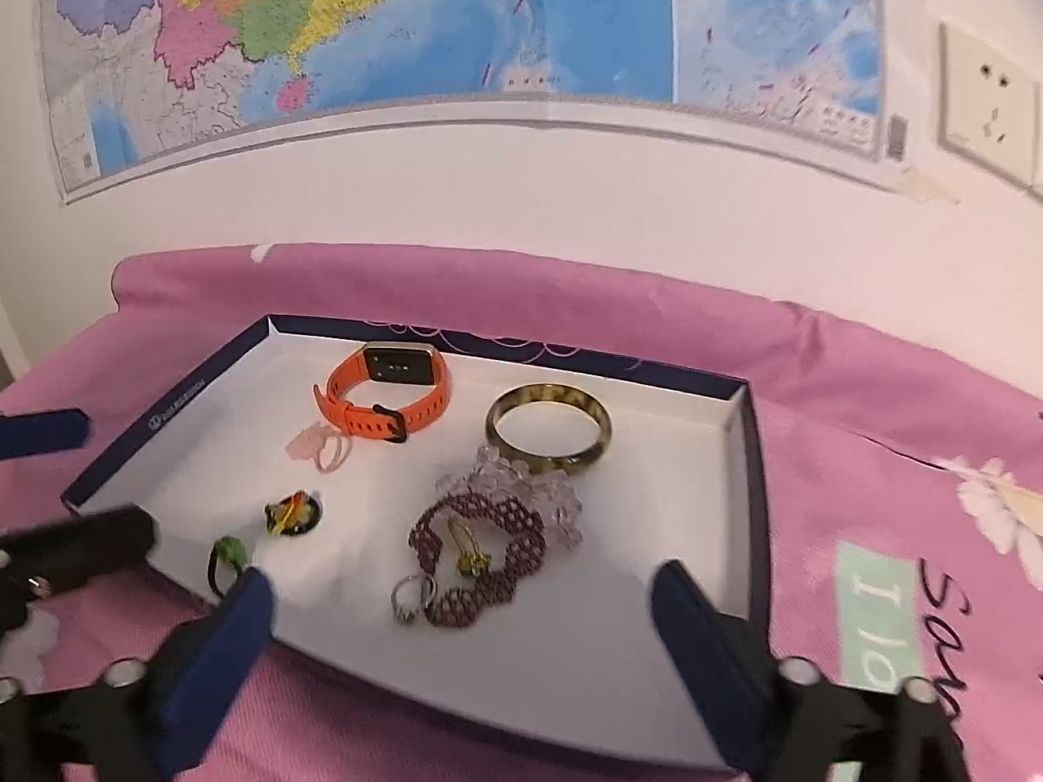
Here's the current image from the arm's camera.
1. If the robot picked up the orange watch, would it need to carry it left or right to reach the white tray seen at 570,667?
Right.
2. is the orange watch farther from the camera than the white tray seen at 570,667 or closer? one word please
Farther.
3. Is the width of the orange watch under 13 cm? Reply YES or NO.
YES.
4. On the screen, to get to the orange watch, which vertical direction does the white tray seen at 570,667 need to take?
Up.
